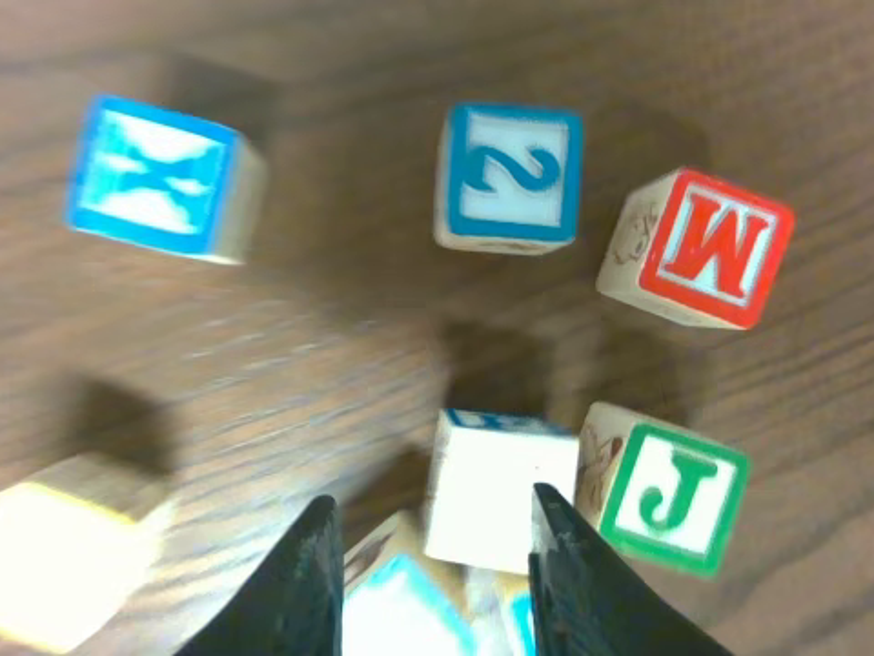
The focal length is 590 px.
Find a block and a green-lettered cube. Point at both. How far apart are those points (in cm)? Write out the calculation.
Block: at (703, 234), depth ≈ 13.5 cm
Green-lettered cube: at (663, 476), depth ≈ 13.6 cm
Gap in the image plane ≈ 5.6 cm
Depth gap = 13.6 - 13.5 = 0.1 cm
Straight-line distance = √(gap in the image plane² + depth gap²) = √(5.6² + 0.1²) = 5.6 cm
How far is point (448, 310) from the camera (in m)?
0.164
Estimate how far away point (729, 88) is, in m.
0.165
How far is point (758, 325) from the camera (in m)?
0.167
